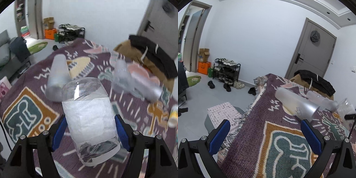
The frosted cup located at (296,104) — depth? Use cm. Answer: about 27.6 centimetres
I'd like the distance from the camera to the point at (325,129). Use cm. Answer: about 26.8 centimetres
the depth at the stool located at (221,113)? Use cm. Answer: about 54.8 centimetres
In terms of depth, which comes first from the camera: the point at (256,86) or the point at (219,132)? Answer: the point at (219,132)
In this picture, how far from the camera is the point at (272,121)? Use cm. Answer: about 23.3 centimetres
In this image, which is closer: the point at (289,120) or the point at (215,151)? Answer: the point at (215,151)
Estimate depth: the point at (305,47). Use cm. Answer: about 150.4 centimetres
